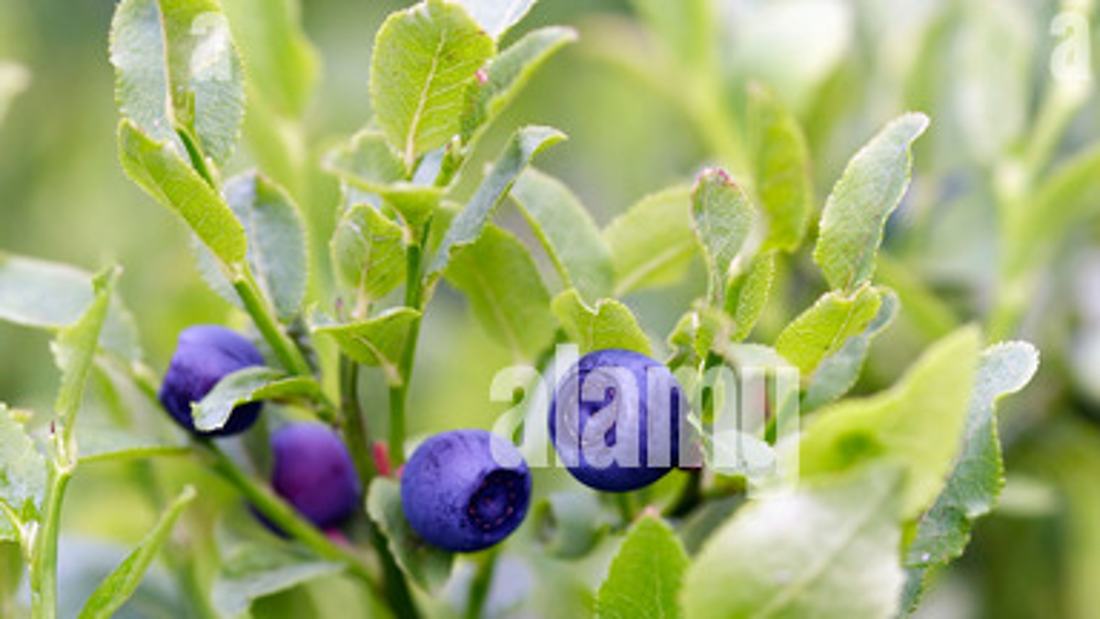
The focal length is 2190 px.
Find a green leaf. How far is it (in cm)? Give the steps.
Pixel: (975, 457)
Edge pixels: (929, 565), (1018, 345)
Apparent span = sqrt((1018 - 929)**2 + (565 - 345)**2) = 237 px
Physical span ~ 1.3 cm
Distance from the camera = focal length * physical span / apparent span = 2190 * 1.3 / 237 = 12.0 cm
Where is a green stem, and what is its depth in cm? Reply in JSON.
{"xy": [388, 560], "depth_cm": 13.6}
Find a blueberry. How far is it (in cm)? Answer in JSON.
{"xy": [620, 422], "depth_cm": 12.1}
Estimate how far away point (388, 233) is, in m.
0.123
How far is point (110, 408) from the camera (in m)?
0.144
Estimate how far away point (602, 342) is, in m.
0.124
